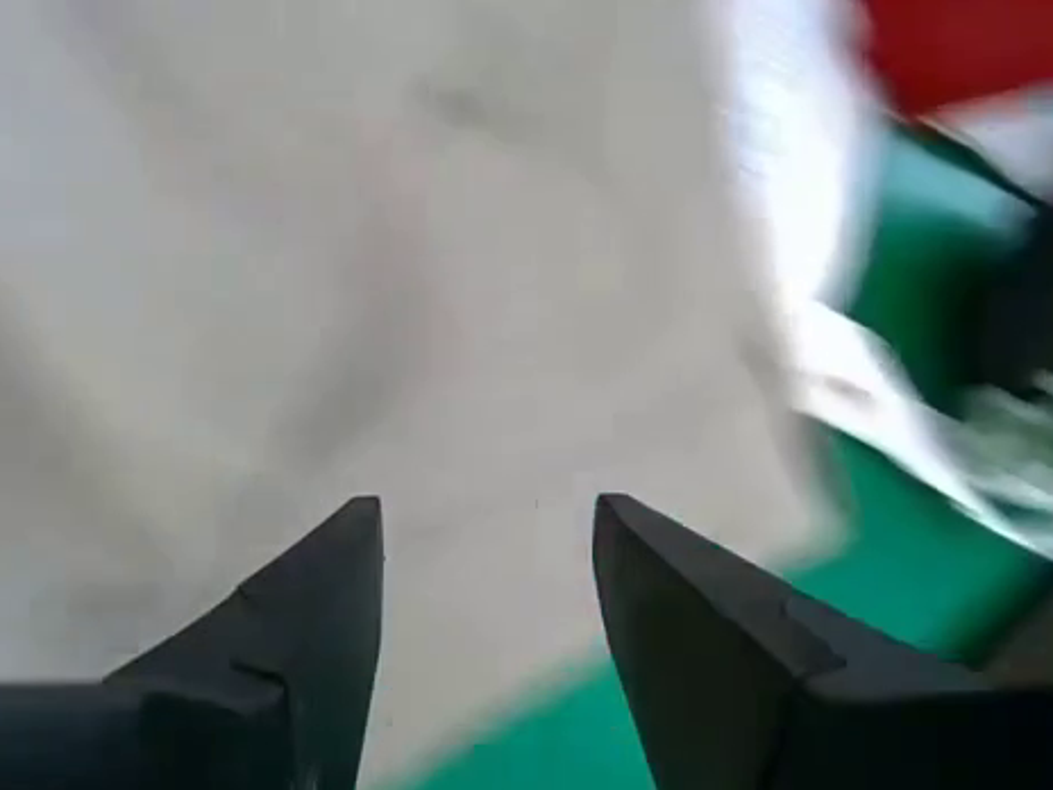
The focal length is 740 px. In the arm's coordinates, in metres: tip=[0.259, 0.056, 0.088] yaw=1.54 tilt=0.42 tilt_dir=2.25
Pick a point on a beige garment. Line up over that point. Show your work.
Beige garment: at (184, 269)
Spot straight below the gripper: (354, 445)
Offset right in the picture ≈ -0.043 m
Offset up in the picture ≈ 0.046 m
Picture right, in the arm's axes = (cos(yaw), sin(yaw)) = (cos(1.54), sin(1.54)) = (0.031, 1.000)
Picture up, in the arm's axes = (-sin(yaw), cos(yaw)) = (-1.000, 0.031)
Move = offset right × picture right + offset up × picture up = -0.043 × (0.031, 1.000) + 0.046 × (-1.000, 0.031) = (-0.047, -0.042) m
Target = tip + move = (0.259, 0.056) + (-0.047, -0.042) = (0.212, 0.014) m
Distance to move = √((-0.047)² + (-0.042)²) = 0.063 m
Lined up before moving (within 0.02 m)? 0.063 ≥ 0.02, so no
